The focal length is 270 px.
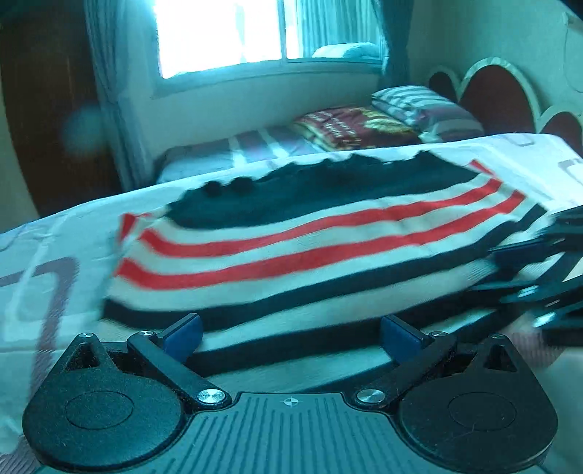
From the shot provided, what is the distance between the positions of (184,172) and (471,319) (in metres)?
1.247

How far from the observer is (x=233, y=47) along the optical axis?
1423 mm

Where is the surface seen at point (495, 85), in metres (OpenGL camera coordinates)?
(1.247, 1.008, -1.062)

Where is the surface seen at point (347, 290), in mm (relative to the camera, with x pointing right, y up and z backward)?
(32, -21, -146)

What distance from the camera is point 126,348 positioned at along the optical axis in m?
0.083

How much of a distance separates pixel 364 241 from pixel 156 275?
0.146 metres

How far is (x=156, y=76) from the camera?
127.9cm

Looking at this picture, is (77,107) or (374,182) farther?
(77,107)

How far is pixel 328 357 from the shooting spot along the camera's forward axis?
0.426ft

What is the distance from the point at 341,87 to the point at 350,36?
4.545ft

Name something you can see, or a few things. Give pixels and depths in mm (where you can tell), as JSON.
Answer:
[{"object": "bed", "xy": [54, 233]}, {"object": "bright window", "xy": [226, 32]}, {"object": "red patterned blanket", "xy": [349, 125], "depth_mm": 1183}, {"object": "striped pillow", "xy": [422, 106], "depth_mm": 1207}, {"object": "striped knitted garment", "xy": [313, 251], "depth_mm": 177}]

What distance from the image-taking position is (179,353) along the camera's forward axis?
0.106 m

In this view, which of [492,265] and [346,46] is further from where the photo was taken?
[346,46]

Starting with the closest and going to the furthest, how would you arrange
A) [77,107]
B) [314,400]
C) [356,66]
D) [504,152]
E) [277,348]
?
[314,400] < [277,348] < [504,152] < [77,107] < [356,66]

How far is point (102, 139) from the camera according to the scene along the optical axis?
4.435 ft

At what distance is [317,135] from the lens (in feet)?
4.113

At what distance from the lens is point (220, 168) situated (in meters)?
1.151

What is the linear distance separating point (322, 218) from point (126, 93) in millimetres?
1675
